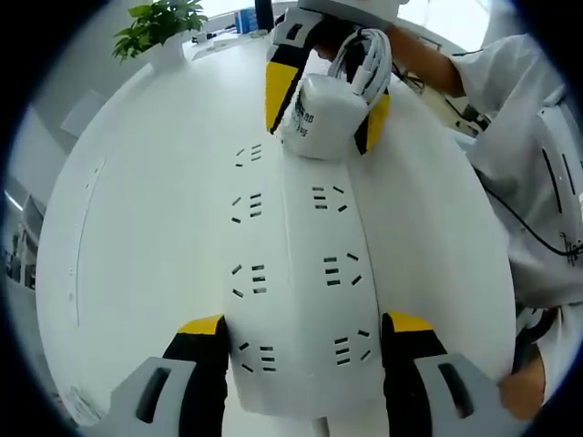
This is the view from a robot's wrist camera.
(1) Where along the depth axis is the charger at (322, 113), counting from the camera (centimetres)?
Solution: 9.9 cm
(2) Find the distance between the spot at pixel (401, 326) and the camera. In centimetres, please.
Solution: 7.9 cm
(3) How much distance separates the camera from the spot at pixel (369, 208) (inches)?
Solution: 5.8 in
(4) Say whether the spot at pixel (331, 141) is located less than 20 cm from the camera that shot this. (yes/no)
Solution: Yes
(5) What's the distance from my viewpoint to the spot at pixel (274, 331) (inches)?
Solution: 3.4 in
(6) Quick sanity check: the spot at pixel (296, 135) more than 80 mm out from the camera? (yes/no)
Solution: Yes
